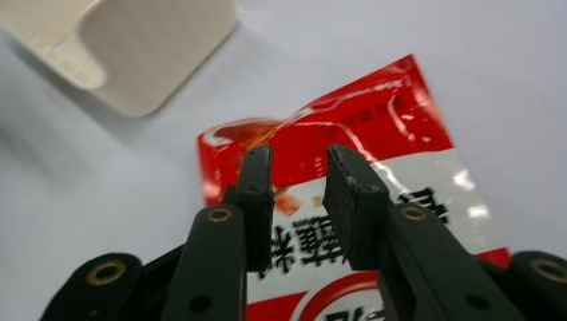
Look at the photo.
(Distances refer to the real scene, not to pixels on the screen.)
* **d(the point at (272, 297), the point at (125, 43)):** 17.1 centimeters
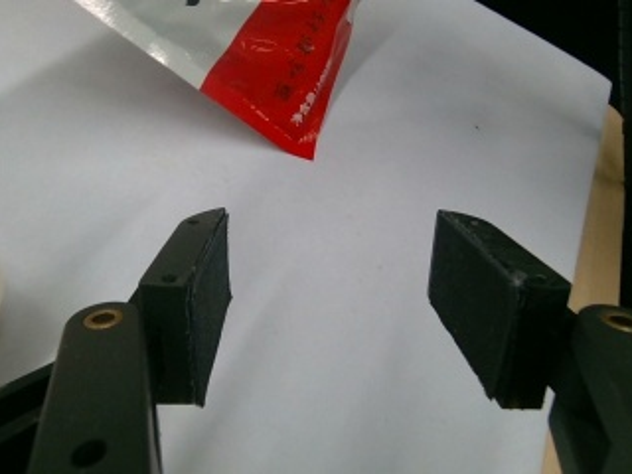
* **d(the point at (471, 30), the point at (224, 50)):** 20.7 centimeters
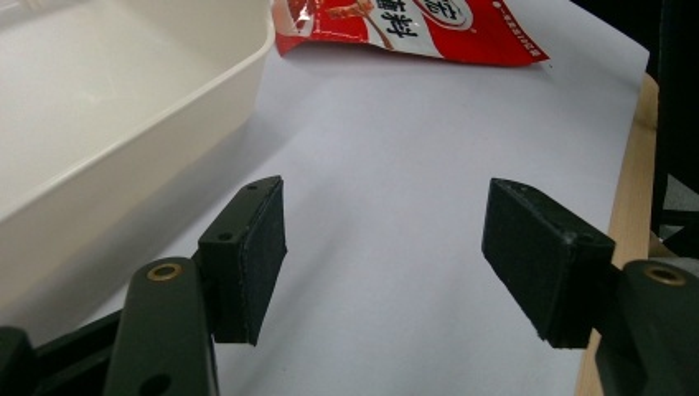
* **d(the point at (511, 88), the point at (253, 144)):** 20.5 centimeters
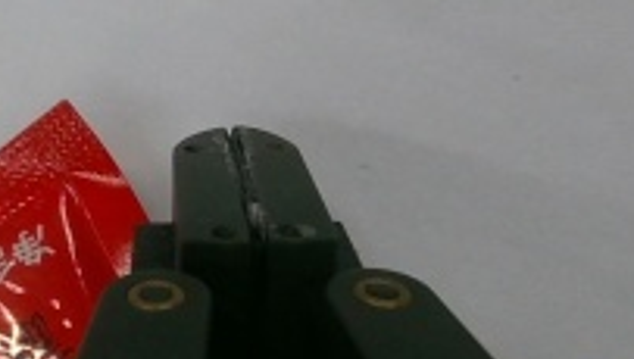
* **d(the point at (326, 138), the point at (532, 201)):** 3.3 centimeters
